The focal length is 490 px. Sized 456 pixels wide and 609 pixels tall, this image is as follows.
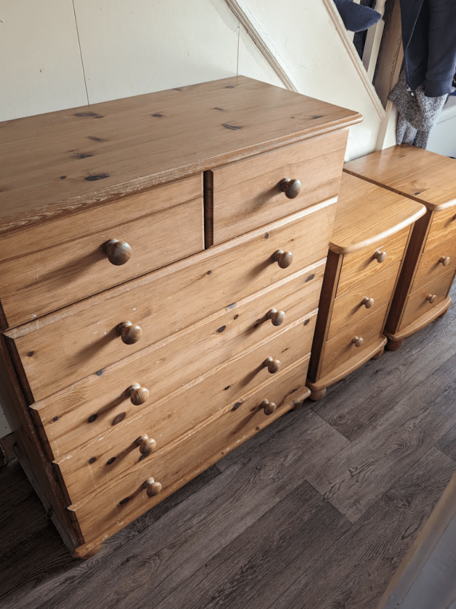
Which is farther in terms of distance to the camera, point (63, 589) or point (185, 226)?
point (63, 589)

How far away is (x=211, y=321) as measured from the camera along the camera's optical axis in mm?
1183

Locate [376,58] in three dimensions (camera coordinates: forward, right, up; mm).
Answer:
(1874, 568, 939)

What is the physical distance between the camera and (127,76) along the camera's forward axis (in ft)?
4.03

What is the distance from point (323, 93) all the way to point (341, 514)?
4.57 feet

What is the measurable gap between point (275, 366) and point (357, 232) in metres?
0.50

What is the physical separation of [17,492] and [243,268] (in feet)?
3.32

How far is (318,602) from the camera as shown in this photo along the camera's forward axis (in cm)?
127

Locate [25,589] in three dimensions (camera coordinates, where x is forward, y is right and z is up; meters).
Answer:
(1.29, -0.53, -0.75)

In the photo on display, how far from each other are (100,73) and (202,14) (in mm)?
329

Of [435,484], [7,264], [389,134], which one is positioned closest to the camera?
[7,264]

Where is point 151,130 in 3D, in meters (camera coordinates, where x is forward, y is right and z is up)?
(1.03, -0.16, 0.37)

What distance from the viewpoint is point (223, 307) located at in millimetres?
1194

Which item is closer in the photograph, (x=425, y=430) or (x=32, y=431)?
(x=32, y=431)

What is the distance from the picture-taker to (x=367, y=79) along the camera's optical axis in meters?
1.82

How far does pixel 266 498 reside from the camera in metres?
1.50

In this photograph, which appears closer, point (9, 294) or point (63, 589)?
point (9, 294)

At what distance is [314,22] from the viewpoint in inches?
60.0

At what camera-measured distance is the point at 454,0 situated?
156 cm

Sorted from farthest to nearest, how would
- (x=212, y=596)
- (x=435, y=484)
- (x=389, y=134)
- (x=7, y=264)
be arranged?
(x=389, y=134), (x=435, y=484), (x=212, y=596), (x=7, y=264)

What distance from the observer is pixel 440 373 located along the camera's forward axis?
1.92m

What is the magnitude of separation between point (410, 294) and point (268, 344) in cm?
78

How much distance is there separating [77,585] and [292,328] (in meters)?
0.91
